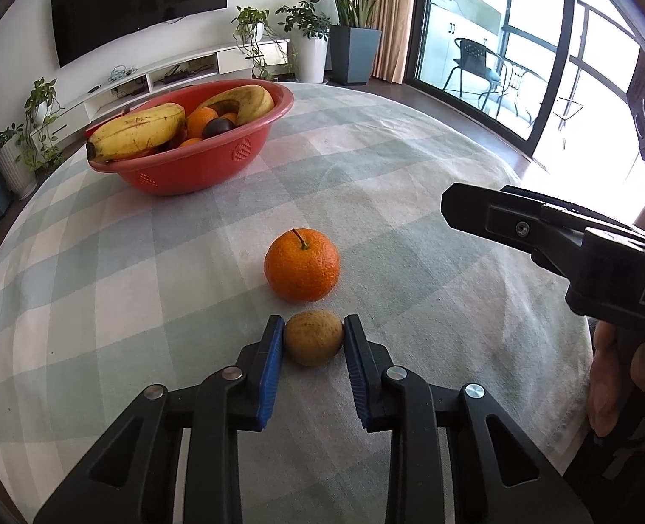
Need depth of the spot at (189, 412) from the camera. Answer in cm.
Answer: 6.1cm.
Between the spot at (190, 232) and the spot at (416, 167), how much farther out is the latter in cm?
Answer: 6.0cm.
If I drew a straight line from the spot at (490, 327) to the spot at (190, 232), how long would it be in cm?
Answer: 20.3cm.
Give me the range from the camera to the spot at (505, 321). Answer in cm.
Answer: 13.3cm.
Depth estimate for the spot at (215, 338), please. Answer in cm.
Answer: 12.4cm.
